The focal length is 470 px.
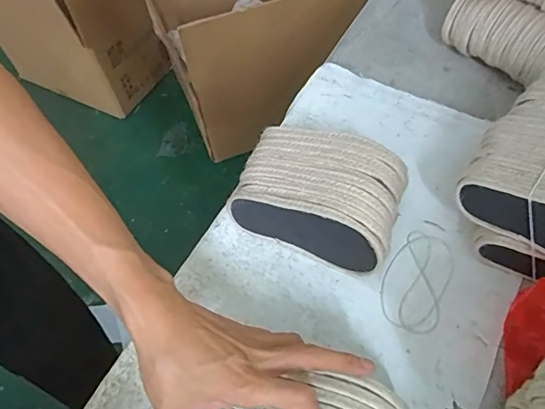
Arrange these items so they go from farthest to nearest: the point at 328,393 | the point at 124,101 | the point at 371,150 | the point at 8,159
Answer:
the point at 124,101 → the point at 371,150 → the point at 328,393 → the point at 8,159

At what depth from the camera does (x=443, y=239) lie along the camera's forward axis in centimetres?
49.5

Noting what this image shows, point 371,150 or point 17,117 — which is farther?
point 371,150

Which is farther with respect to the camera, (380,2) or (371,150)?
(380,2)

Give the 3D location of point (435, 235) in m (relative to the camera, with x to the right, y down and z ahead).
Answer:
(0.174, 0.033, 0.498)

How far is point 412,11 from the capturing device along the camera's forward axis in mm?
694

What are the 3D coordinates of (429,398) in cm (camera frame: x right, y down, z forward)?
(13.9, 17.3, 41.5)

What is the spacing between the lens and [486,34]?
22.59 inches

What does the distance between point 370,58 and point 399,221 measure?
0.841 feet

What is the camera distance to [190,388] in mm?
337

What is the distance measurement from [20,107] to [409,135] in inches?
16.46

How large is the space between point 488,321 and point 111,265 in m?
0.343

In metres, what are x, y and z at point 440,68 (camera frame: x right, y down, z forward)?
(0.226, -0.184, 0.629)

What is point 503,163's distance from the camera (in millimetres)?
425

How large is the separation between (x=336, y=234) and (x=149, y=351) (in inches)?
8.01

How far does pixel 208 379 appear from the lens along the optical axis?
336mm

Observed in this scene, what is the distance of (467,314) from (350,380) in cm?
15.2

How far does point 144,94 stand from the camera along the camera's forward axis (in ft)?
4.918

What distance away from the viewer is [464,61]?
24.68 inches

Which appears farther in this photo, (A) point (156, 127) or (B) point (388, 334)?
(A) point (156, 127)

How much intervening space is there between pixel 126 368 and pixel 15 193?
0.211m

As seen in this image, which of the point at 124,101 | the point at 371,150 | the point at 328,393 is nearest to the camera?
the point at 328,393

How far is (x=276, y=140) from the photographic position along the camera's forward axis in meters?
0.520
